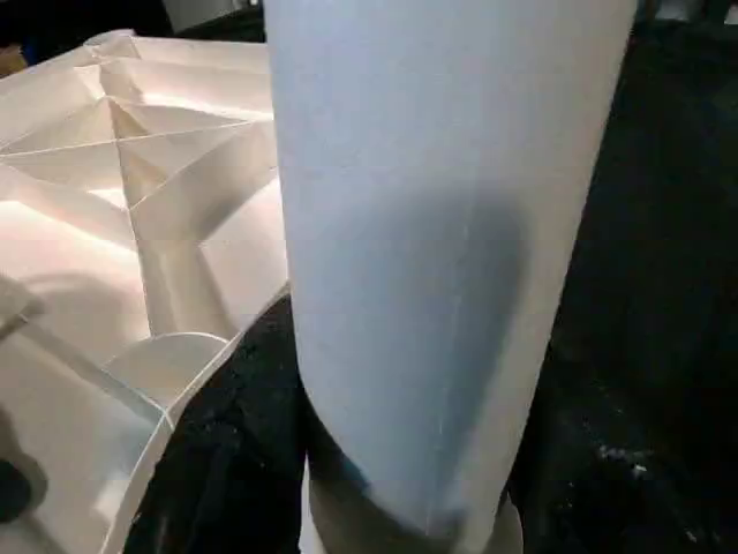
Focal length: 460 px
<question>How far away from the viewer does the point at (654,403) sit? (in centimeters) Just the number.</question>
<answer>19</answer>
